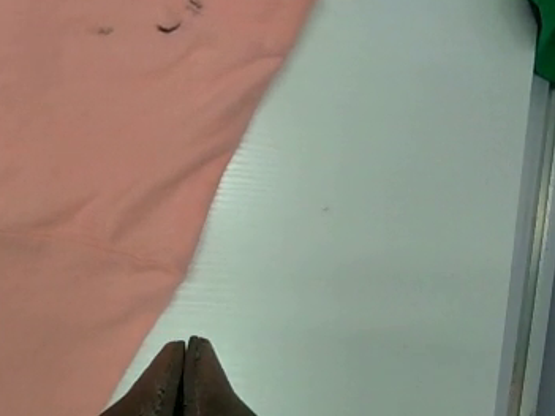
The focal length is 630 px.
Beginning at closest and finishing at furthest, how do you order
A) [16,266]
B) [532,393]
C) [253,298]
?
1. [16,266]
2. [253,298]
3. [532,393]

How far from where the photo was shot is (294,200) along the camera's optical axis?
1.067ft

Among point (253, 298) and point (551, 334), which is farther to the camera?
point (551, 334)

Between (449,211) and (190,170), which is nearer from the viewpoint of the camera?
(190,170)

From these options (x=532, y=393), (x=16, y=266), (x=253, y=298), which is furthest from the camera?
(x=532, y=393)

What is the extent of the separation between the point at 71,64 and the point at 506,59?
0.747 feet

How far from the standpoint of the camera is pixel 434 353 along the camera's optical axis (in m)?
0.344

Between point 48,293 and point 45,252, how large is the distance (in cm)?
2.0

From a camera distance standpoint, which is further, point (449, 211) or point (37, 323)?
point (449, 211)

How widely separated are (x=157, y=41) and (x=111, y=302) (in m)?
0.128

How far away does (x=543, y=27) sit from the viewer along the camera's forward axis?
33.9 cm

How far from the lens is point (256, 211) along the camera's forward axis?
1.050ft

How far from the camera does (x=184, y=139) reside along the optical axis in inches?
12.08

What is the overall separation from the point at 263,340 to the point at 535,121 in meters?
0.196

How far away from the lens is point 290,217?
1.065ft

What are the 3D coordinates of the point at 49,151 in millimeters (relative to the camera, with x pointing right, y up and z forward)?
(-108, 27, 291)

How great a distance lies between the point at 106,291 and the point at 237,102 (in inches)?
4.46

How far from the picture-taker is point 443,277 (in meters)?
0.346

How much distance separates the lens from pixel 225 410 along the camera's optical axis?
9.6 centimetres

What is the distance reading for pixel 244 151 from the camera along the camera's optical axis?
0.319m

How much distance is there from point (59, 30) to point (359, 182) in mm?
166

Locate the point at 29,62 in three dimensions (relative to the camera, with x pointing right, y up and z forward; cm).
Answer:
(-11.7, 6.8, 29.0)

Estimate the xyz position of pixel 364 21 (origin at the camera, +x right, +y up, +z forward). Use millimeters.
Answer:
(43, 94, 336)
